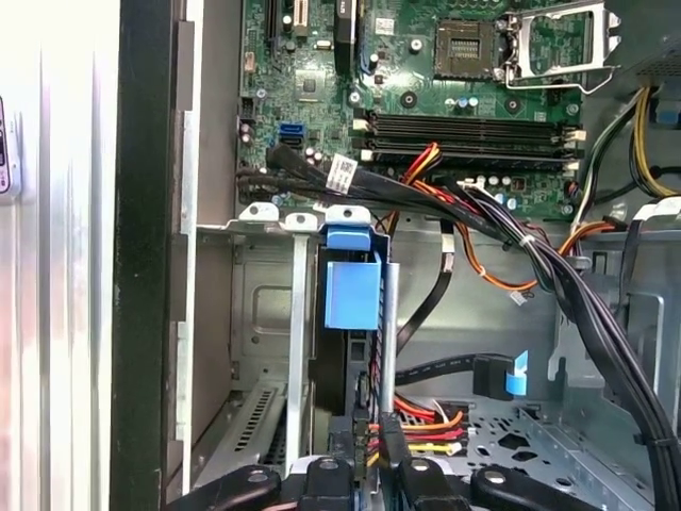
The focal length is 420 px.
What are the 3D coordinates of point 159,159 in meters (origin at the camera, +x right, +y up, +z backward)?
(-0.062, 0.035, -0.145)

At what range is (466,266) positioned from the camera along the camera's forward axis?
321 mm

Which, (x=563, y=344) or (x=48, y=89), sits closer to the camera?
(x=563, y=344)

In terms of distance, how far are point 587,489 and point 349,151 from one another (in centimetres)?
24.6

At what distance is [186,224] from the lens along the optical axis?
153mm

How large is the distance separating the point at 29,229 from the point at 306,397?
0.280 meters

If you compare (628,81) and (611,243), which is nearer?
(611,243)

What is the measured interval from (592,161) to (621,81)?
54 millimetres

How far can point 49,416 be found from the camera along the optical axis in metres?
0.327

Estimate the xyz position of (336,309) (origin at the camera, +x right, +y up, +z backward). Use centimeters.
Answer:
(-0.1, -1.9, -16.4)

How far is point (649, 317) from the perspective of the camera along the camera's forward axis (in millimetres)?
259

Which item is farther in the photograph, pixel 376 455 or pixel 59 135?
pixel 59 135

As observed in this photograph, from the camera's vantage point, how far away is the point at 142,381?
148 millimetres

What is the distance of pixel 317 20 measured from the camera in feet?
0.967

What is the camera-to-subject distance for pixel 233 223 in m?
0.166

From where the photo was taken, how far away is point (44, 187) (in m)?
0.317

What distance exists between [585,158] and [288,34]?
9.15 inches

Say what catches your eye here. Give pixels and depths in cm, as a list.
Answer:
- disk [351,293]: 16.4 cm
